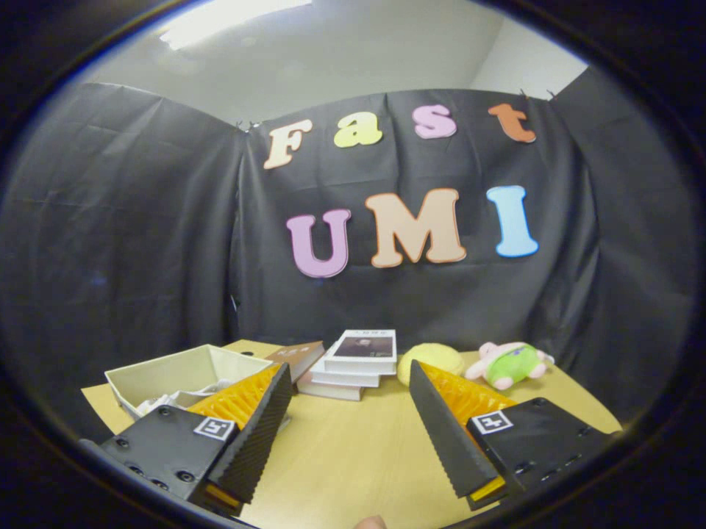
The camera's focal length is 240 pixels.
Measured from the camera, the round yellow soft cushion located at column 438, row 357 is 20.6 inches away.
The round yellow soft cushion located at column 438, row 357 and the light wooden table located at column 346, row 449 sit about 13.1 inches from each other.
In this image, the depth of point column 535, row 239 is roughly 30.9 inches.
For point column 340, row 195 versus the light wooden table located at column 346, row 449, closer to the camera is the light wooden table located at column 346, row 449.
